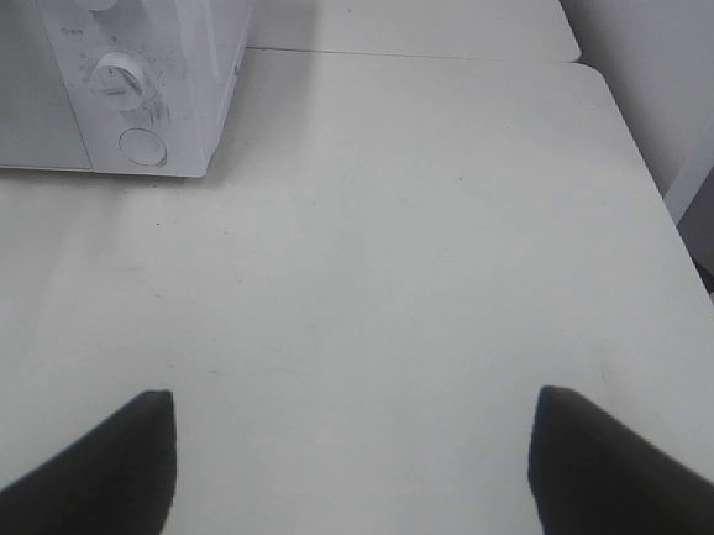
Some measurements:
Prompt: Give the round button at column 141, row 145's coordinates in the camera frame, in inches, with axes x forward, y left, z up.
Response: 19.5, 6.7, 4.0

